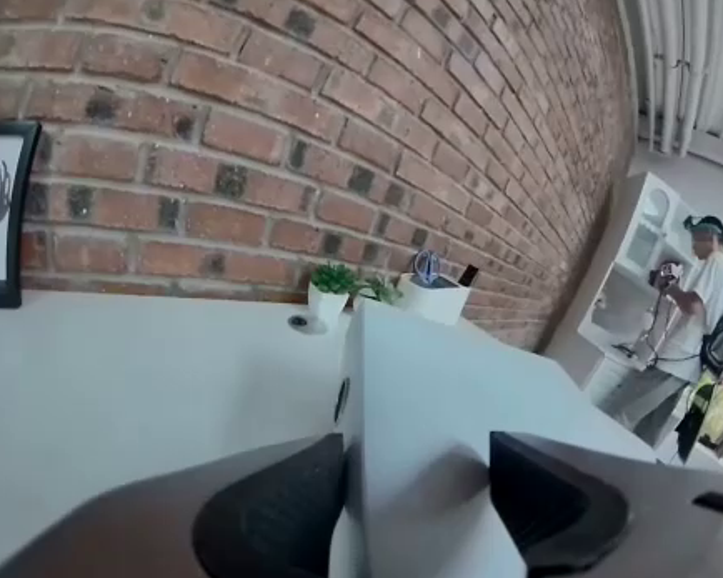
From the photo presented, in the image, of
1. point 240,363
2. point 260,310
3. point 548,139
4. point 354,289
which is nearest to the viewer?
point 240,363

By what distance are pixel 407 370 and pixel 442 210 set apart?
1.657 ft

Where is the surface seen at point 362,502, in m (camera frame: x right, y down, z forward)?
(-0.003, 0.070, 0.067)

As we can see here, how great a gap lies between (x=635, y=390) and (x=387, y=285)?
161.7 centimetres

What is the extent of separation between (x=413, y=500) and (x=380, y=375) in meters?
0.056

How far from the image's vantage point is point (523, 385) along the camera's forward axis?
130 millimetres

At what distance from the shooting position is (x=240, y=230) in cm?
36.4

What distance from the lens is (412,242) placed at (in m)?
0.540

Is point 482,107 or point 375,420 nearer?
point 375,420

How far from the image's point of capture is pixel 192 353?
0.254m

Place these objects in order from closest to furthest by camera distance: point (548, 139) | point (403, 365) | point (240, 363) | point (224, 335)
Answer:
1. point (403, 365)
2. point (240, 363)
3. point (224, 335)
4. point (548, 139)

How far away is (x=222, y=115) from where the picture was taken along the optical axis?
11.28 inches

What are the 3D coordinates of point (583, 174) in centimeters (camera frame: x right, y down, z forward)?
(104.9, -60.6, 88.8)

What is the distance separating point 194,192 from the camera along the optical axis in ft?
1.021

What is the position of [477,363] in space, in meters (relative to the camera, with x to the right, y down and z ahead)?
(0.069, 0.046, 0.137)

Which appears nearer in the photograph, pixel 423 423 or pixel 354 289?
pixel 423 423

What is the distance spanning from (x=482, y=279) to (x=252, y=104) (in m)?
0.744

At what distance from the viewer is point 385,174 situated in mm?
439

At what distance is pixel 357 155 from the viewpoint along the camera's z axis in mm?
399

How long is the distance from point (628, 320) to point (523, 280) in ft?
4.150

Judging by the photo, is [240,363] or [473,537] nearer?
[473,537]

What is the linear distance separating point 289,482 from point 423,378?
0.256 feet

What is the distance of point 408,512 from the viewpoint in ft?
0.212
